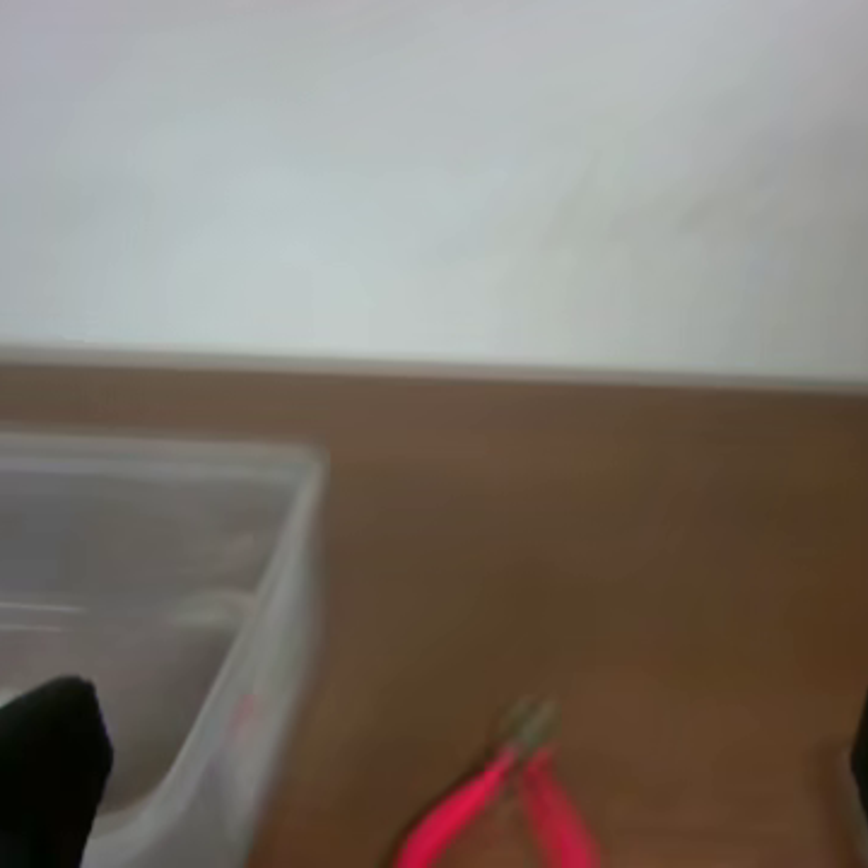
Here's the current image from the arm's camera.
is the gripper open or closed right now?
It's open, with the two black fingertips far apart at the left and right edges.

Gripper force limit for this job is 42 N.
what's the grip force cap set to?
42 N

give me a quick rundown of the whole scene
A clear plastic bin sits at the left on a brown surface, with a red-handled pair of pliers or cutters to the right of it. Behind them is a plain pale background, and dark gripper tips show at the left and right edges. The image is fairly blurry.

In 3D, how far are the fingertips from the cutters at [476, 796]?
About 25.3 cm

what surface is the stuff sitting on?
A brown, wood-like tabletop

